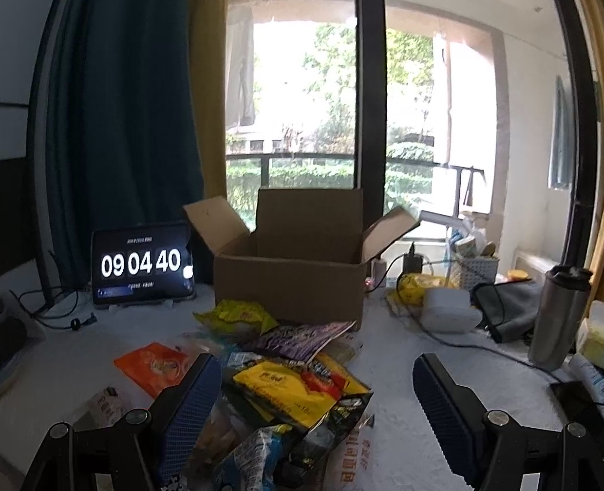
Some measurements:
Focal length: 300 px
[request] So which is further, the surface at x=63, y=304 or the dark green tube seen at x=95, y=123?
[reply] Can't see any dark green tube.
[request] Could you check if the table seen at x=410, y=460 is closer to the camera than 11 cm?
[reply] No.
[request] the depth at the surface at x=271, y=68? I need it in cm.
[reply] 138.3
